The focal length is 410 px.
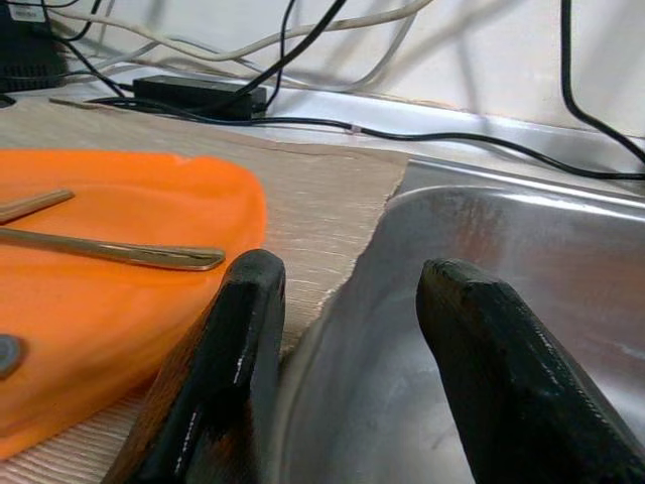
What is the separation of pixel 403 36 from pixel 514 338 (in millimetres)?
392

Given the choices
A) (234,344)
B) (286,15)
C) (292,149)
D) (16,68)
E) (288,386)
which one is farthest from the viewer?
(16,68)

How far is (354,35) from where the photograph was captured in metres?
0.408

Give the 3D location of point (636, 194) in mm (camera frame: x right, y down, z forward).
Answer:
(270, -36, 346)

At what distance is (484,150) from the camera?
39.8 cm

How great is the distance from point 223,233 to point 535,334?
0.147 meters

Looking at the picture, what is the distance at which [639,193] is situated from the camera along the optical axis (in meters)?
0.347

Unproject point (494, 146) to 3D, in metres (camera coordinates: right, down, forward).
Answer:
(0.169, -0.088, 0.396)

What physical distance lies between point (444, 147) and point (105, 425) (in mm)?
378

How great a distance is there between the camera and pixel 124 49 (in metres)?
0.482

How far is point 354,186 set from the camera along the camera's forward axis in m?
0.265

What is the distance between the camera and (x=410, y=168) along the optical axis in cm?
32.9

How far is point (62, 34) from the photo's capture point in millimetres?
488

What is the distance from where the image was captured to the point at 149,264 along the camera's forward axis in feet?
0.519

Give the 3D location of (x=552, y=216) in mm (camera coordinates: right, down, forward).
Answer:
(184, -15, 321)

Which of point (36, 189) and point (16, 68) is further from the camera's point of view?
point (16, 68)

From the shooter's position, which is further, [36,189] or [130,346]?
[36,189]

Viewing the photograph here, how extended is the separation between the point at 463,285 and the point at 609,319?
1.121 ft

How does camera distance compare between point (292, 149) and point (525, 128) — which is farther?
point (525, 128)

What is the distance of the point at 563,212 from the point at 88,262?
328 mm

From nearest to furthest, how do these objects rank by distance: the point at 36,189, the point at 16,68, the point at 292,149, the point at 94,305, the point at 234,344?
the point at 234,344, the point at 94,305, the point at 36,189, the point at 292,149, the point at 16,68

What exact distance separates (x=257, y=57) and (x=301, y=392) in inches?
15.62

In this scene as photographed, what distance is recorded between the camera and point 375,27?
39.7cm
